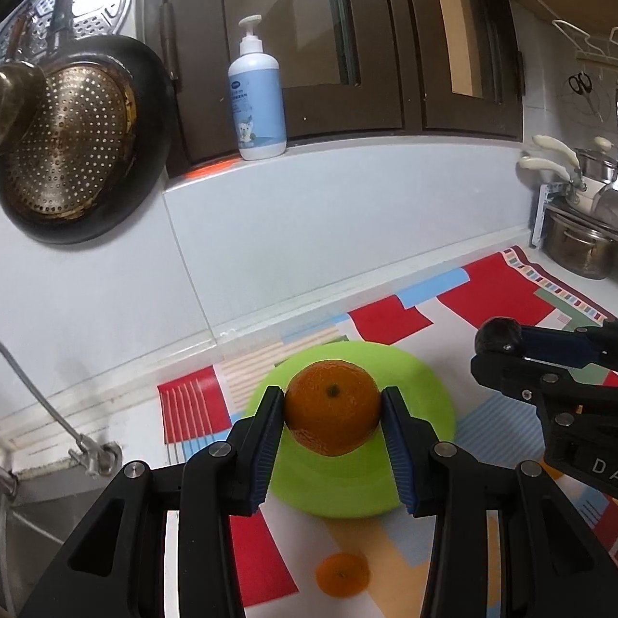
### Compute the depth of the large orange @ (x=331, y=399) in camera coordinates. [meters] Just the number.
0.10

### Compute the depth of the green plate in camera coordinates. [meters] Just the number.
0.24

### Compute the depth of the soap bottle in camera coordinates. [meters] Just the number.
0.23

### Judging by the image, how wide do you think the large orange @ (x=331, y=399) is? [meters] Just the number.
0.04

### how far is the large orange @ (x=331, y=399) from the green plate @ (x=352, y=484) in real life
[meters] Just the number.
0.19

